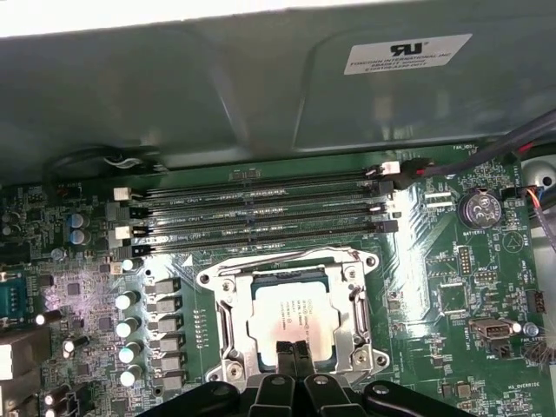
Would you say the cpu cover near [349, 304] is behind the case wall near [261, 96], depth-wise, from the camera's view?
Yep
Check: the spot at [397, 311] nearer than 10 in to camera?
Yep
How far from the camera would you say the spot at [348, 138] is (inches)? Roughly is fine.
Approx. 7 in
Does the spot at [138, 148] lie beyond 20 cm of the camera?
Nope
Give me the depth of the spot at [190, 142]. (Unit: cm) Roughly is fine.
Approx. 16 cm
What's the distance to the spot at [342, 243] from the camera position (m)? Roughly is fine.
Approx. 0.20 m
